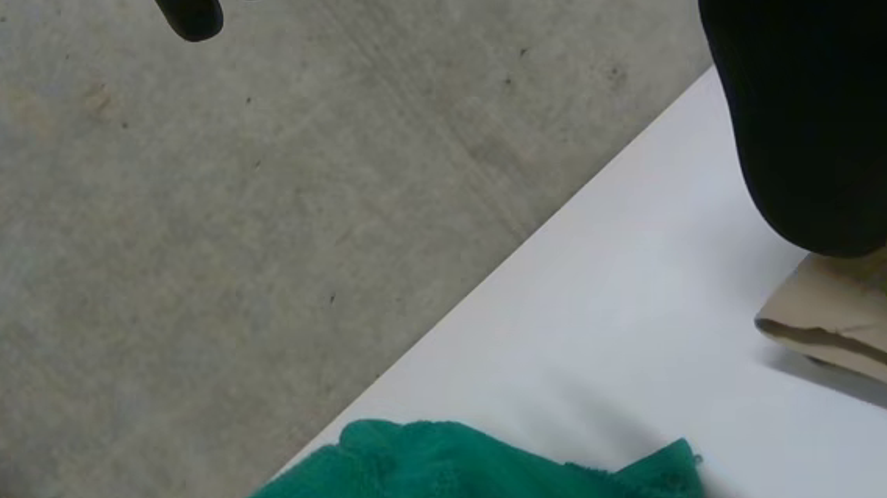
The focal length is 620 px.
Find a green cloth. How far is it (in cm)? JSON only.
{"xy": [452, 490], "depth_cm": 32.0}
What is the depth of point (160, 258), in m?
0.62
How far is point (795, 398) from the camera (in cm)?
28.1
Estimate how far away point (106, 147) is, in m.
0.61
